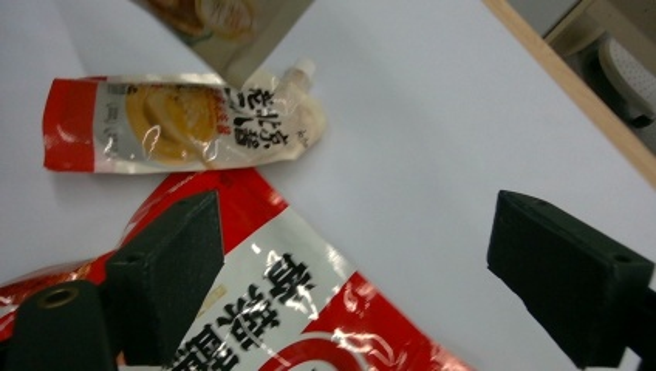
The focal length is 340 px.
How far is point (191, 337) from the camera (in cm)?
15.9
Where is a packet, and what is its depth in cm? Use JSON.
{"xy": [150, 122], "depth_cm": 18.7}
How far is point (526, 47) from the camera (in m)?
0.417
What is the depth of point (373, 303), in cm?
19.9
